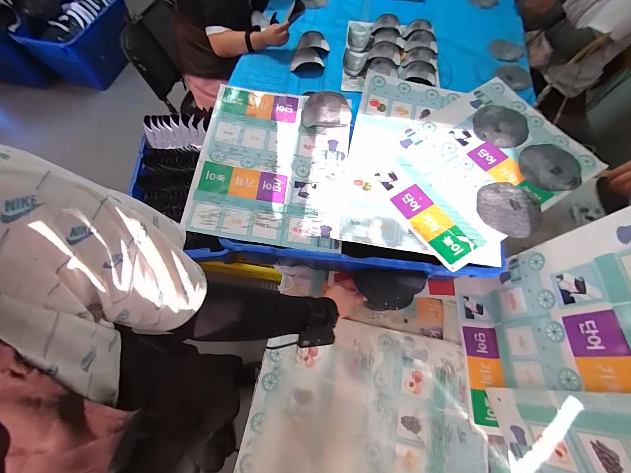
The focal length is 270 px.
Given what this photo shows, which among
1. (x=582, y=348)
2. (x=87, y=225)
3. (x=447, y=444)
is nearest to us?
(x=87, y=225)

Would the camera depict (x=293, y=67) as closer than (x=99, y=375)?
No

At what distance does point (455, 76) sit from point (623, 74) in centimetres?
100.9

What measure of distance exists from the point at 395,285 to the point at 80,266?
22.67 inches

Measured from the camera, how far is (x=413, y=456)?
598 millimetres

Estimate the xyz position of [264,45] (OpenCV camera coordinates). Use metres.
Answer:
(-0.212, -0.790, 1.130)

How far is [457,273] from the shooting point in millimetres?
623

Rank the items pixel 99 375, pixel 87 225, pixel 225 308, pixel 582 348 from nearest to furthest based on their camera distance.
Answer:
pixel 87 225 < pixel 99 375 < pixel 225 308 < pixel 582 348

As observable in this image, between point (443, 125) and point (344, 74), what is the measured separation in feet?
1.764

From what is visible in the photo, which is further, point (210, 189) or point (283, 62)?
point (283, 62)

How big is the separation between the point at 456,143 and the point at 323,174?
38.4 centimetres

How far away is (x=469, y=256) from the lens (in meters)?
0.620

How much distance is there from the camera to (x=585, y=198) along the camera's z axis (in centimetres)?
87.5

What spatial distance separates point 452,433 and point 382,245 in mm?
449

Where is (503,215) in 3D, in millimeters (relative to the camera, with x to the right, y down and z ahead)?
(457, -52, 666)

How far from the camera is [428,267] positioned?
0.612 m

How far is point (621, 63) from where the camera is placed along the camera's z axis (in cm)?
137.9

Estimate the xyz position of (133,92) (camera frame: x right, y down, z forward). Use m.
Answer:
(-1.134, -0.895, 1.705)

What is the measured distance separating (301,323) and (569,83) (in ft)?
5.257

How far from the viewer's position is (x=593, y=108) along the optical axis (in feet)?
5.352

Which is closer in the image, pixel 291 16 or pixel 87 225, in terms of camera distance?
pixel 87 225

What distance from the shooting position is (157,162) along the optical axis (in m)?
1.232

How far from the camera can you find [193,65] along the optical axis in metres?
1.243
